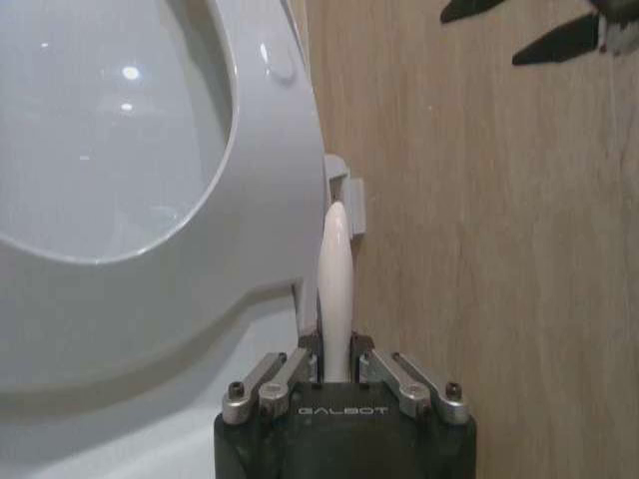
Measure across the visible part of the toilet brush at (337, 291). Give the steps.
Real size ≈ 2.0 cm
Edges: (319, 291), (352, 291)
Size in the image = 352 - 319 = 33 px
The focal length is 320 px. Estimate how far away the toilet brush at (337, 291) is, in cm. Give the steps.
Distance = focal length · real size / size in the image = 320 · 2.0 / 33 = 19.4 cm
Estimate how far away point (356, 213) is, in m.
0.648
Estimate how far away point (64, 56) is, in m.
0.261
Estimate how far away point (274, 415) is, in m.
0.122
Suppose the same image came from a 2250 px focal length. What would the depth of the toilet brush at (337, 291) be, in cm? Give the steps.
Distance = focal length · real size / size in the image = 2250 · 2.0 / 33 = 136.4 cm
